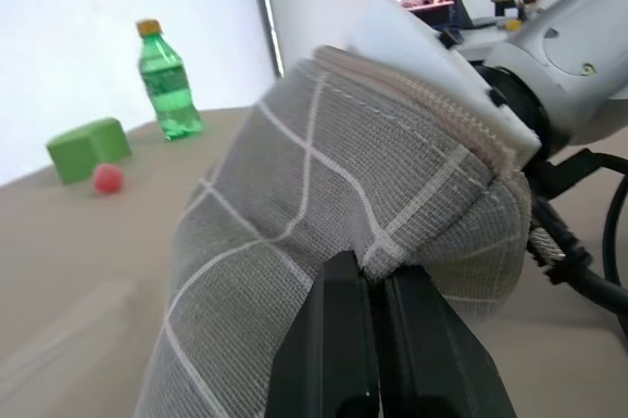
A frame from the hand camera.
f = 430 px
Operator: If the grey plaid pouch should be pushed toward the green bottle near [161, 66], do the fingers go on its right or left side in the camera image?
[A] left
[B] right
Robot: [B]
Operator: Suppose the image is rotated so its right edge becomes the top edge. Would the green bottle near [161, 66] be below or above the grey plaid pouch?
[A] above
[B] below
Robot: [B]
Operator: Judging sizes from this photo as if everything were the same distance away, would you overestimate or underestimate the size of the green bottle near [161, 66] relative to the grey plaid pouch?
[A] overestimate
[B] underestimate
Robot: [B]
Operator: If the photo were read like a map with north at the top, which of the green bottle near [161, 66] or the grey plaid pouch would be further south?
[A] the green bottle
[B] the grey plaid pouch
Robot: [B]
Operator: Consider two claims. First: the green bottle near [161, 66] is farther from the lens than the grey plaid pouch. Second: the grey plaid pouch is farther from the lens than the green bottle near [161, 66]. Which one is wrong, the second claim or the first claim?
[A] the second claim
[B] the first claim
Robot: [A]
